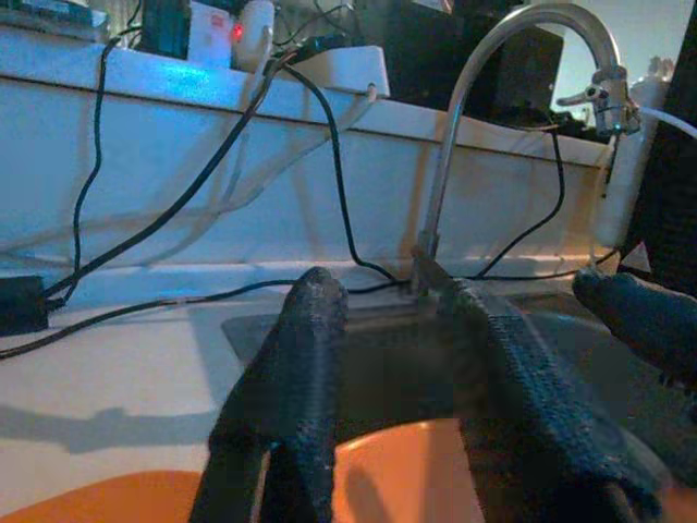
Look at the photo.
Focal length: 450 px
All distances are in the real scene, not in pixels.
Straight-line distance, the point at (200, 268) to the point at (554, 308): 48cm.
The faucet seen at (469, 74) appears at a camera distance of 49cm.
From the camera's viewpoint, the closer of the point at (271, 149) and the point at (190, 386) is the point at (190, 386).
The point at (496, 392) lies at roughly 7cm from the camera.
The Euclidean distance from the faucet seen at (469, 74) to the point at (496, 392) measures 50cm.
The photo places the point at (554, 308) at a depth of 62cm.
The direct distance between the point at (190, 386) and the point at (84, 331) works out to 12cm.
